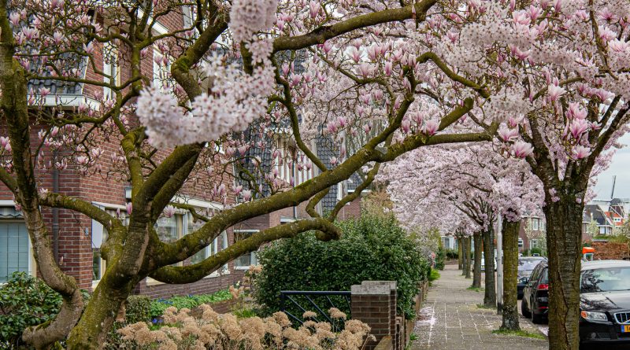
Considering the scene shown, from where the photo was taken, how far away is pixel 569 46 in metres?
9.34

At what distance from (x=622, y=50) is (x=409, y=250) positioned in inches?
371

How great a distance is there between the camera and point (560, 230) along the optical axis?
961 cm

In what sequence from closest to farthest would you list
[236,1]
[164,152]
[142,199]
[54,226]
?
1. [236,1]
2. [142,199]
3. [54,226]
4. [164,152]

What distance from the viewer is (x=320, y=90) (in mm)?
12383

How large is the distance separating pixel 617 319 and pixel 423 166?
9602 mm

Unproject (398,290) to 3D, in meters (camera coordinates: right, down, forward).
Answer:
(1.46, 2.01, 13.07)

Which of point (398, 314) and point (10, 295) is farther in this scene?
point (398, 314)

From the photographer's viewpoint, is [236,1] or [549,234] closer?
[236,1]

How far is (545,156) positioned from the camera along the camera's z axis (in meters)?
9.92

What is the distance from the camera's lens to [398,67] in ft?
33.3

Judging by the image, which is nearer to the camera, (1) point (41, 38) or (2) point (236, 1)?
(2) point (236, 1)

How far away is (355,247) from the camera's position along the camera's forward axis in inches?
500

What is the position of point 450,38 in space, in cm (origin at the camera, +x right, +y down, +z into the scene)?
(146, -146, 807)

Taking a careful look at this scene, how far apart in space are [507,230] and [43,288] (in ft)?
39.8

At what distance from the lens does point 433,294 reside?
30875 mm

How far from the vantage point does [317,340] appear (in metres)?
6.85

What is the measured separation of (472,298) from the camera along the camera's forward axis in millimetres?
28328

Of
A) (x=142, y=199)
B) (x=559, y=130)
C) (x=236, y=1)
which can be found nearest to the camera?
(x=236, y=1)

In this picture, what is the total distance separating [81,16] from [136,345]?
401 centimetres

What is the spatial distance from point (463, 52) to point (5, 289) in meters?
6.56

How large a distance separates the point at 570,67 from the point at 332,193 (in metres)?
29.8

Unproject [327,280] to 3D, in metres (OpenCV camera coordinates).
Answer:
(0.22, 1.76, 12.55)
